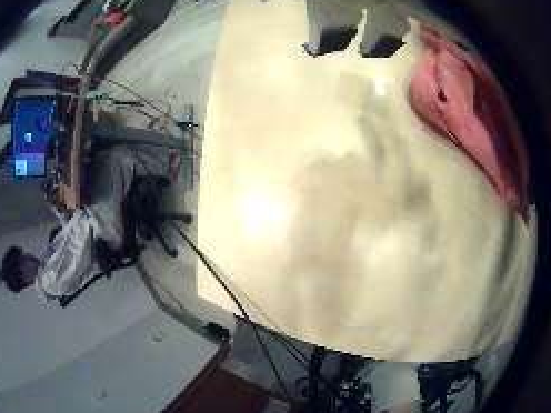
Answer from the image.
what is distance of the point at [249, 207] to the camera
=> 22.2 centimeters, roughly.
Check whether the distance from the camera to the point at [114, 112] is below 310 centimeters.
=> Yes
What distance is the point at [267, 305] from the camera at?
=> Estimated at 22.6 centimeters.
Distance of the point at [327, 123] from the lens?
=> The depth is 18.6 centimeters.
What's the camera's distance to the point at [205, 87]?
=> It's roughly 105.9 centimeters from the lens.
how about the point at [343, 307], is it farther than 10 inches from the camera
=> No
